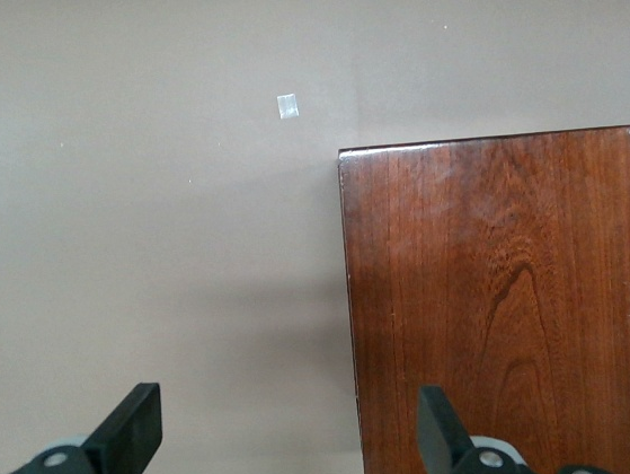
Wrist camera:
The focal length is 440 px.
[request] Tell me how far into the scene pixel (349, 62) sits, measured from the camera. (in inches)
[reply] 22.3 inches
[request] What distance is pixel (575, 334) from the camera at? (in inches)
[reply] 15.4 inches
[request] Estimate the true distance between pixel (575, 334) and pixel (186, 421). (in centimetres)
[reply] 52.2 centimetres
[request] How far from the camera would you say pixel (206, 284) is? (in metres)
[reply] 0.612 metres
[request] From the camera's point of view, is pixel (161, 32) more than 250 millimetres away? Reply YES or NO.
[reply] YES
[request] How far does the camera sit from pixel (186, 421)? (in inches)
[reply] 25.1 inches
